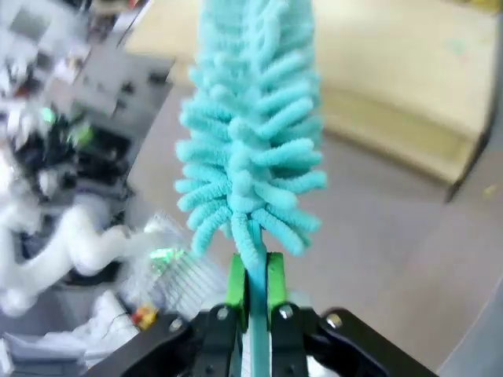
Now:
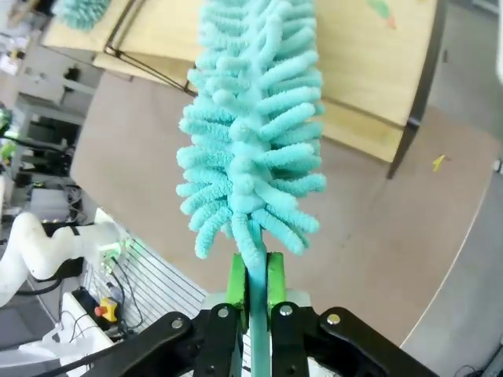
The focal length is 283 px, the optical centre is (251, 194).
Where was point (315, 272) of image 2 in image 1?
[373, 289]
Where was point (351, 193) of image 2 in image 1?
[412, 215]
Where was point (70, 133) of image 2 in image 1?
[121, 147]
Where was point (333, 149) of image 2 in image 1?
[398, 174]
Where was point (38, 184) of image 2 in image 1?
[83, 191]
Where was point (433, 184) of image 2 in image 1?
[485, 210]
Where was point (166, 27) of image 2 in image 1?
hidden
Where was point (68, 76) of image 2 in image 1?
[123, 92]
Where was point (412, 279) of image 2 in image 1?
[462, 299]
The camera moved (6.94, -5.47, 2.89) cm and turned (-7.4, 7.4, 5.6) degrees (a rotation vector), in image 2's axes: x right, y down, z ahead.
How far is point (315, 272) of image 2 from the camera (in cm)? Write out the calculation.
Same point in image 1: (373, 289)
Lens distortion: too large to triangulate
Depth: about 56.1 cm
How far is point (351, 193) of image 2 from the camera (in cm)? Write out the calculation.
Same point in image 1: (412, 215)
Lens distortion: too large to triangulate
Depth: about 53.7 cm
